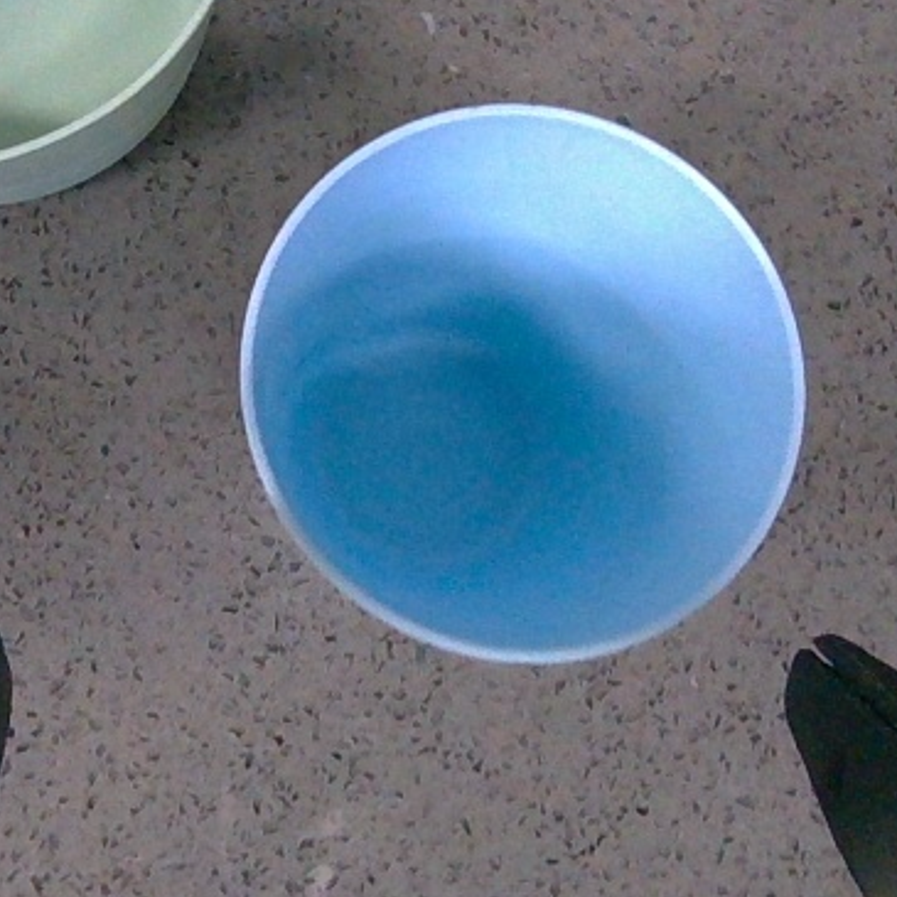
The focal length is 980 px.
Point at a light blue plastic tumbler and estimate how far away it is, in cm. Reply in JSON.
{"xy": [527, 389], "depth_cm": 21.3}
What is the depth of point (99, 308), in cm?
21.7
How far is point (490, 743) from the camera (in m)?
0.20
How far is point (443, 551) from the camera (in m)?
0.21
